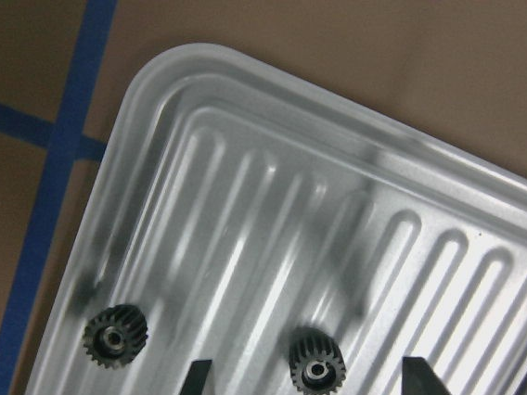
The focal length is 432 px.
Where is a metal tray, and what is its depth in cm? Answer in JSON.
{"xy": [167, 70], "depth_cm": 14.8}
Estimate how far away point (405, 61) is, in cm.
15.6
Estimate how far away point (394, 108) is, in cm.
15.9
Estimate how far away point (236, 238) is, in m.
0.166
